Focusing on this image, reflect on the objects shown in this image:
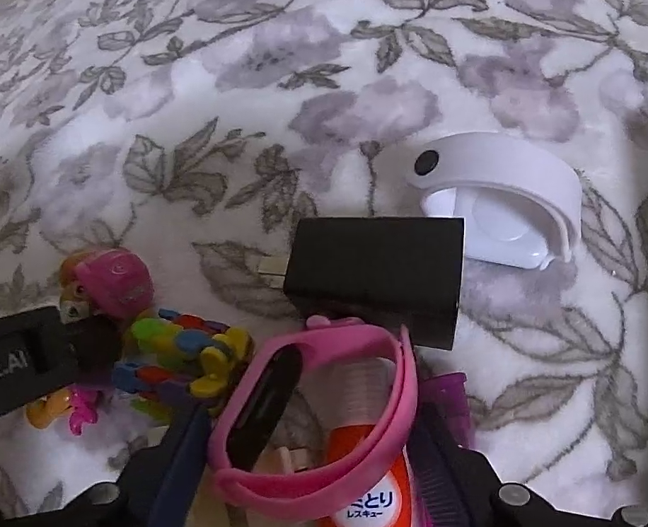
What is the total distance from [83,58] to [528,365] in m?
0.367

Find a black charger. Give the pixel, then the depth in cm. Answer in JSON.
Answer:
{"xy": [378, 278], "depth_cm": 11.9}

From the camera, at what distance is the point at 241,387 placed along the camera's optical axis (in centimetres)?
11.7

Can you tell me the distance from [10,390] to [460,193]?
0.151m

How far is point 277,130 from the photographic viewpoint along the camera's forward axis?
20.1cm

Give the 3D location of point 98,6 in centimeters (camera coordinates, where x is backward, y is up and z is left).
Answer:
(-33.2, 25.9, 21.5)

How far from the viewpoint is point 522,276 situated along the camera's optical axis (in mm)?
149

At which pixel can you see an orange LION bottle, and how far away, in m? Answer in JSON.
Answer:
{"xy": [362, 517], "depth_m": 0.109}

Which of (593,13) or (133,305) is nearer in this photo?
(133,305)

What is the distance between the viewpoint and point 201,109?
0.220 metres

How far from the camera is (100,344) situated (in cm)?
13.6

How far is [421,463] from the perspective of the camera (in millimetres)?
99

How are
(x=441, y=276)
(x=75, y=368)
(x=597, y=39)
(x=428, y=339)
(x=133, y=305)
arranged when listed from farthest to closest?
(x=597, y=39)
(x=133, y=305)
(x=428, y=339)
(x=441, y=276)
(x=75, y=368)

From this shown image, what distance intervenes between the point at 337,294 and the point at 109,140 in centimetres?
18.7

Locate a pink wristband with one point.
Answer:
(332, 404)

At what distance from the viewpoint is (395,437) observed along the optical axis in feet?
0.326

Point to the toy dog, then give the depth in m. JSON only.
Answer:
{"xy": [112, 284], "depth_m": 0.150}

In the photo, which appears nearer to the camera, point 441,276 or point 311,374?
point 441,276

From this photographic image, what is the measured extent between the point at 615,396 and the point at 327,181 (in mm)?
142

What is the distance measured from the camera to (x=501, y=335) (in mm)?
142

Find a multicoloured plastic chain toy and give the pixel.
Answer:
(182, 362)

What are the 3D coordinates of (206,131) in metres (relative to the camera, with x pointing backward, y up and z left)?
(-0.211, 0.069, 0.060)
